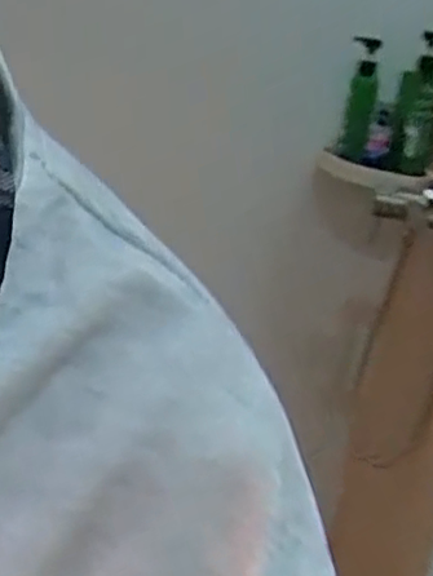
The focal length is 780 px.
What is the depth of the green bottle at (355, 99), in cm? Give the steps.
Edges: (372, 37), (348, 160)
True size: about 24.0 cm
Size in the image = sqrt((372 - 348)^2 + (160 - 37)^2) = 125 px
Distance = focal length * true size / size in the image = 780 * 24.0 / 125 = 149.8 cm
